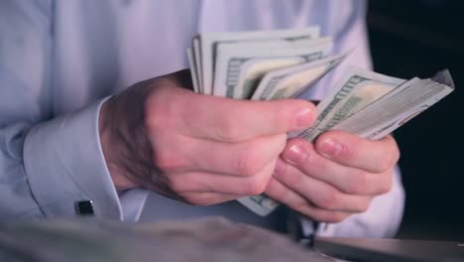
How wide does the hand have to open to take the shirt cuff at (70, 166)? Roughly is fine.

About 0.06 m across.

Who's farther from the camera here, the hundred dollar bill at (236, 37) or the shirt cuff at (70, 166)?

The shirt cuff is farther.

